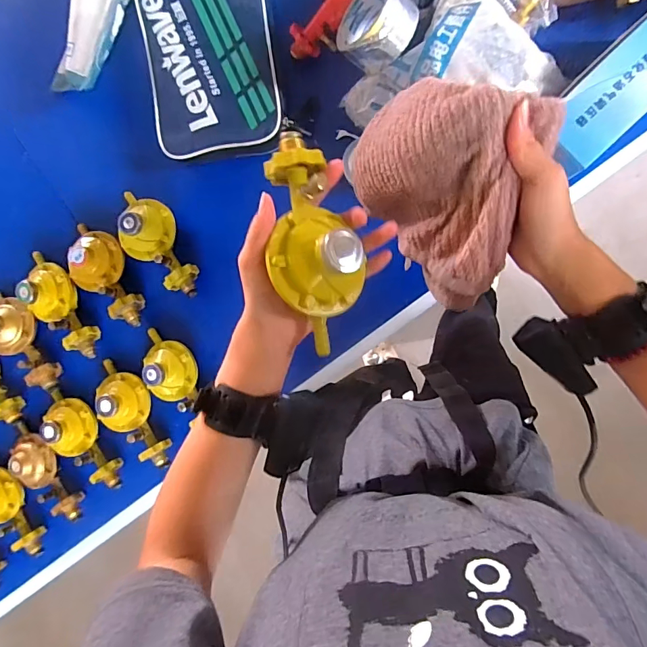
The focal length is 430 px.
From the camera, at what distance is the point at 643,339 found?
0.289 meters

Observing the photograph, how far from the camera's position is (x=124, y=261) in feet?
2.068

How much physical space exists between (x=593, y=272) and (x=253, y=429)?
0.284 meters

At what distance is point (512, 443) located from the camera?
420mm

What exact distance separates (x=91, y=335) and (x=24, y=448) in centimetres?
20.2

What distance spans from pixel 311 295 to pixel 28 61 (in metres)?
0.776

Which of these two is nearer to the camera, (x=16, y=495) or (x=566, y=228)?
(x=566, y=228)

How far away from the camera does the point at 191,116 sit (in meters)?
0.579

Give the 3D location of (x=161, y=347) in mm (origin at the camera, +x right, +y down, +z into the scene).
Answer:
(-227, 35, 616)

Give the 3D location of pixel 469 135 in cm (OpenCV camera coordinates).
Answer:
(9.9, -12.7, 28.7)

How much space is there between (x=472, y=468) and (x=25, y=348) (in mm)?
645

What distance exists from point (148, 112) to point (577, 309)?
597 millimetres

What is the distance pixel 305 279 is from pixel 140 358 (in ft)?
1.427

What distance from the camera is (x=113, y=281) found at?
2.058 feet

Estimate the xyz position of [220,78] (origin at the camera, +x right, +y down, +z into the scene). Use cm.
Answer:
(-13.3, -31.7, 56.9)

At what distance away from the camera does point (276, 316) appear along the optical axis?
13.39 inches

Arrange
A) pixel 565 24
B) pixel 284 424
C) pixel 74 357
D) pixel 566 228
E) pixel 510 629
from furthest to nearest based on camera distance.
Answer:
pixel 74 357, pixel 565 24, pixel 284 424, pixel 566 228, pixel 510 629

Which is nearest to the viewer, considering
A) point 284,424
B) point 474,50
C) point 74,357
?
point 284,424

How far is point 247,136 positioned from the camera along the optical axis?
0.572 meters

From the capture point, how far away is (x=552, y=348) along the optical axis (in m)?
0.332

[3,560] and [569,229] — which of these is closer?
[569,229]

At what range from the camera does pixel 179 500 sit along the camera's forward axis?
0.330m
